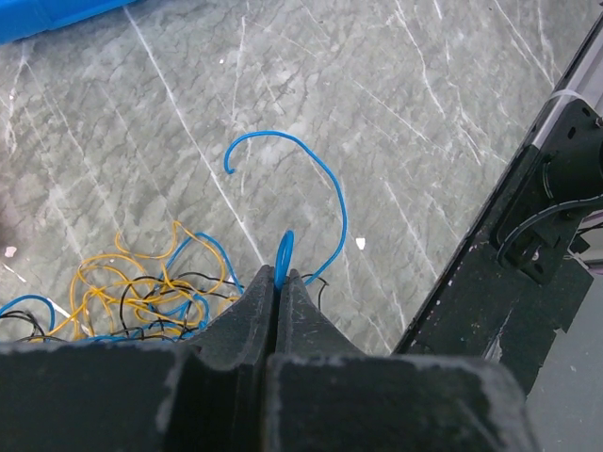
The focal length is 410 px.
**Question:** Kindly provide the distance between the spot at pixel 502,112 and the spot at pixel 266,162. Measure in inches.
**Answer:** 9.7 inches

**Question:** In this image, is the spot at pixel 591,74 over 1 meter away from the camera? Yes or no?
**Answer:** No

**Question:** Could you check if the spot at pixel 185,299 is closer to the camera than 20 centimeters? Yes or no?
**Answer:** No

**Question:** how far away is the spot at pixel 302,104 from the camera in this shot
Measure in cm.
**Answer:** 33.6 centimeters

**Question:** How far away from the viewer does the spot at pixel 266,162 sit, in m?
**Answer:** 0.317 meters

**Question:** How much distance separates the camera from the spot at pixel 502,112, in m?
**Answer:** 0.398 meters

